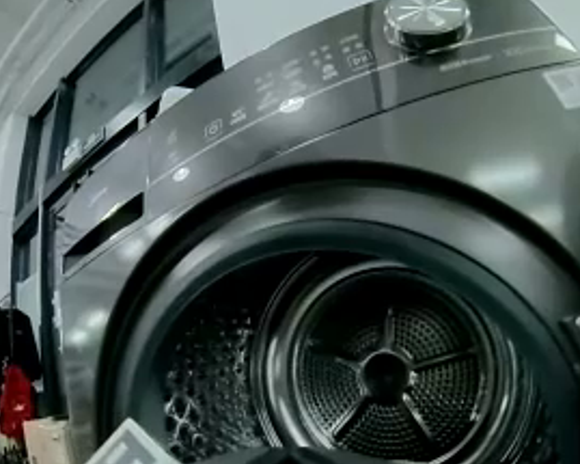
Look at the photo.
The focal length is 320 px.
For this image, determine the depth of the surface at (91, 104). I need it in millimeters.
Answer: Approx. 3231mm.
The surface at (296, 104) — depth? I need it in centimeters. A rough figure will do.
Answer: Approx. 25cm.
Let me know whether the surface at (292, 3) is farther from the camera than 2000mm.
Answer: No.
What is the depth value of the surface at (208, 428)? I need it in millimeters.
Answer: Approx. 500mm.
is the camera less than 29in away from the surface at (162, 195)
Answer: Yes.
